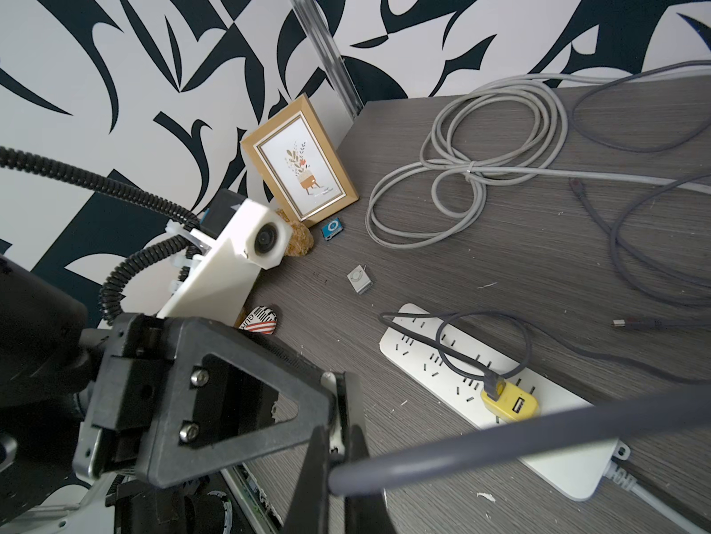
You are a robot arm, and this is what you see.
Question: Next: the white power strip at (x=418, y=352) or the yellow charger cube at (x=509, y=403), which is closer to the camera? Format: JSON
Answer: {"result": "yellow charger cube"}

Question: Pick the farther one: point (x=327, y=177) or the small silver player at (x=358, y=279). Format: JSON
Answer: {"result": "point (x=327, y=177)"}

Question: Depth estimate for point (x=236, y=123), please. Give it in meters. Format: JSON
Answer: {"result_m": 0.587}

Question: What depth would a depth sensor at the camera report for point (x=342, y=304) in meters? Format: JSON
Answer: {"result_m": 0.485}

